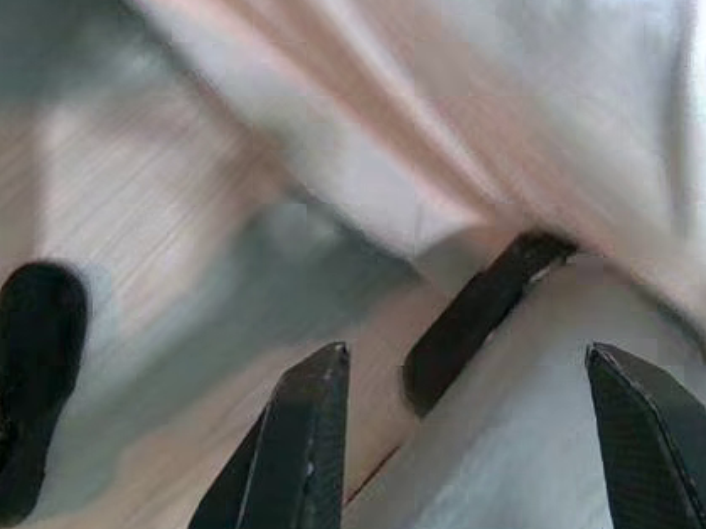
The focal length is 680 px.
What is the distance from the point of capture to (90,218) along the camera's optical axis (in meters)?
0.555

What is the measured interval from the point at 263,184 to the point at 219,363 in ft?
0.484

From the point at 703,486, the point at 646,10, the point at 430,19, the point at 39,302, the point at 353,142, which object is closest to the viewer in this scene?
the point at 703,486

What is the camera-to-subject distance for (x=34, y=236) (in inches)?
21.54

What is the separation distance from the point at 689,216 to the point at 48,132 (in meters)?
0.525

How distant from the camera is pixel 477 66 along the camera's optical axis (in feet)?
0.568

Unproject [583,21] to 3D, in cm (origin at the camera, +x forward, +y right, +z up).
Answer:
(14.4, 5.0, 5.2)

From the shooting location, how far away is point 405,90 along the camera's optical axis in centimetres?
20.9

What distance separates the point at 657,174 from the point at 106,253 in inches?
18.85

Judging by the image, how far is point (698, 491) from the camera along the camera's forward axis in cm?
7.2

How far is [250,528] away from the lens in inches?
2.89

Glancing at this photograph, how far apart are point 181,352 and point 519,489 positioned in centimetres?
44.6

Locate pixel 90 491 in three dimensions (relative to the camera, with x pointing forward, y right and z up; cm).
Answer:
(51.7, -19.2, -16.7)

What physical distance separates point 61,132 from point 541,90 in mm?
488

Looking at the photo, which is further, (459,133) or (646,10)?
(459,133)

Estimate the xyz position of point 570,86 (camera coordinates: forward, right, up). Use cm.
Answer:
(15.5, 5.0, 4.1)

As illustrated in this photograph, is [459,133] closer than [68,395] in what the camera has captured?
Yes

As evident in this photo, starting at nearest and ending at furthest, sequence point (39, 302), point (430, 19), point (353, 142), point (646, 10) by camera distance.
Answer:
point (646, 10), point (430, 19), point (353, 142), point (39, 302)

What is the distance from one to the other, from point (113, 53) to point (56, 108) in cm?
6.4

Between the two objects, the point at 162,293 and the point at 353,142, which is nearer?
the point at 353,142

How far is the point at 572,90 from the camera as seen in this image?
15.5cm

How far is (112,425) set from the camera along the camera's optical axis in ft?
1.734

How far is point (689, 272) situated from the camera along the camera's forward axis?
16.4 cm
